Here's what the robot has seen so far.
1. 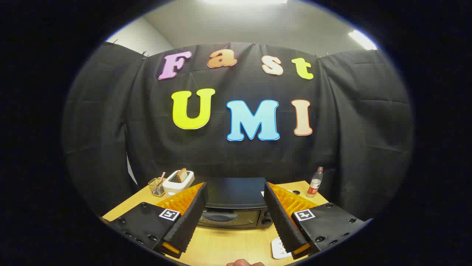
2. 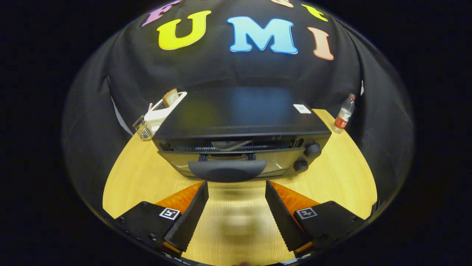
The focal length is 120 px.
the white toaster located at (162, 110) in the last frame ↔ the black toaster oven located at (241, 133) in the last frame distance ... 0.29 metres
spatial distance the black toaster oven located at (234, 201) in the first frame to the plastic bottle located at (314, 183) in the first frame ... 0.46 metres
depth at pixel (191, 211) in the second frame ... 0.08 metres
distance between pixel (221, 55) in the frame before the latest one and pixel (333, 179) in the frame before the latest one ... 1.50 metres
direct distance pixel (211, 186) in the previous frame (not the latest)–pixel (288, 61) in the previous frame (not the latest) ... 1.18 metres
